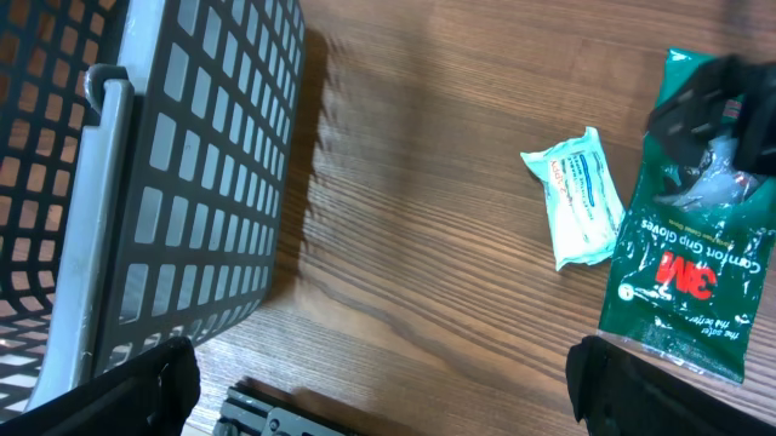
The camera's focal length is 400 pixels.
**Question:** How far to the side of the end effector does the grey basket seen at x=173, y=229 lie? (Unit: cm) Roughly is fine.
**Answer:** About 11cm left.

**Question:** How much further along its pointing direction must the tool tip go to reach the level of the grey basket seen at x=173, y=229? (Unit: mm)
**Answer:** The grey basket seen at x=173, y=229 is 112mm ahead.

